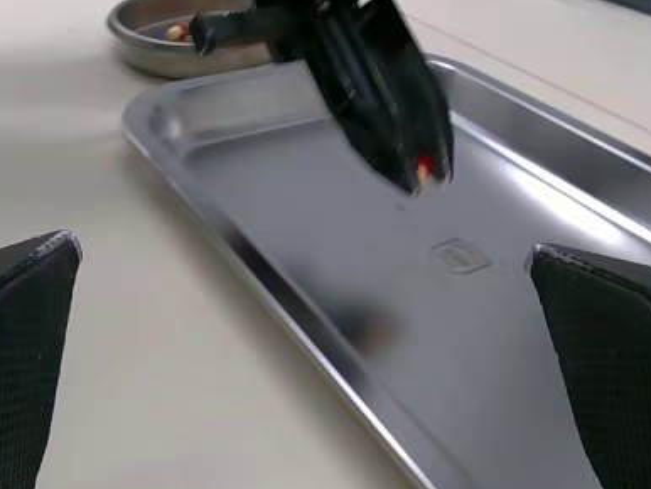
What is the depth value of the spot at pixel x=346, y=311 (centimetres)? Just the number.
25.1

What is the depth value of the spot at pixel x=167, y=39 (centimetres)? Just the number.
44.2

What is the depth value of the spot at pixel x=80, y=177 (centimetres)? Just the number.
30.2

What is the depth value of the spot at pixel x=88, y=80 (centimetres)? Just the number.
38.4

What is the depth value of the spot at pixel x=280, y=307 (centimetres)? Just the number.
21.2

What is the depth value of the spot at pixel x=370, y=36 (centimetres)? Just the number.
24.2

